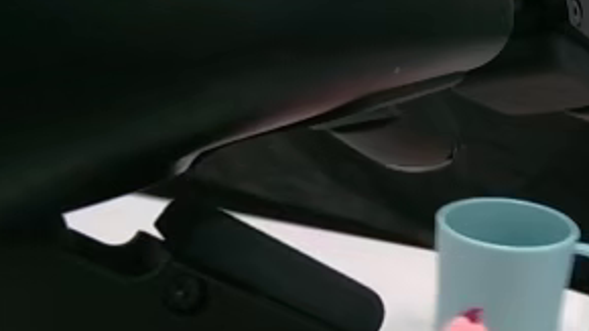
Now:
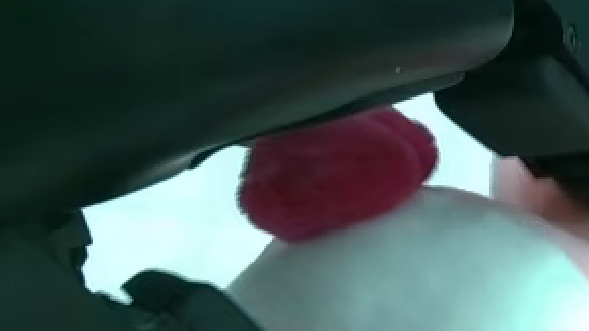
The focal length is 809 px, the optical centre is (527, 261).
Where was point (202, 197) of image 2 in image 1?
out of view
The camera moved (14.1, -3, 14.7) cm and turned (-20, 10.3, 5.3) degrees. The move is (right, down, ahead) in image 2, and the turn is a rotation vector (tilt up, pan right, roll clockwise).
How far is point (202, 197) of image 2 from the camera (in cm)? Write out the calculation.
In image 1: out of view, so can't triangulate
Estimated depth ≈ 31.5 cm
